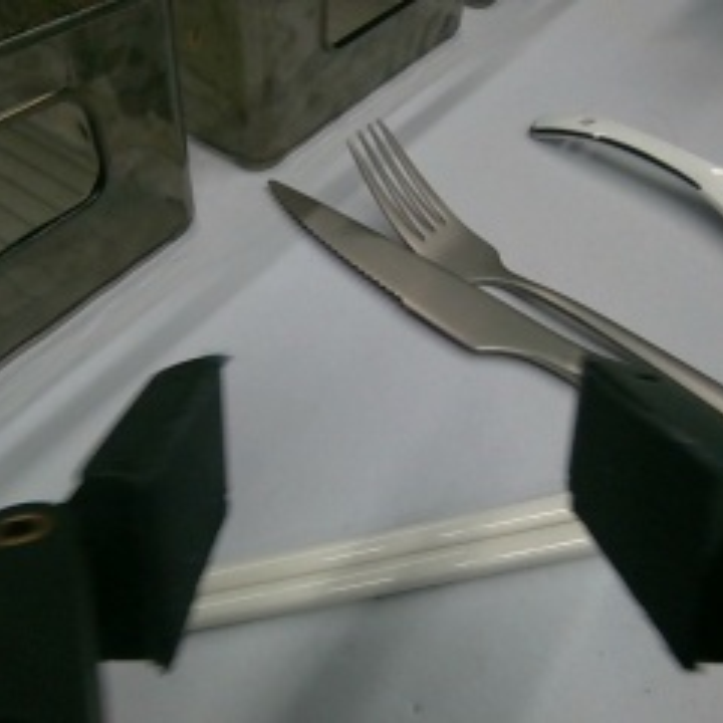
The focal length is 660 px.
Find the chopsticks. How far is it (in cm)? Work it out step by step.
Position in the image: (384, 552)
Edge pixels: (379, 533), (391, 592)
Apparent size = sqrt((391 - 379)^2 + (592 - 533)^2) = 60 px
Real size ≈ 1.4 cm
Depth = focal length * real size / apparent size = 660 * 1.4 / 60 = 15.4 cm
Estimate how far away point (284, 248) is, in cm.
21.4
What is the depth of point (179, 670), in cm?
13.6
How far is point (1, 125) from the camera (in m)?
0.14
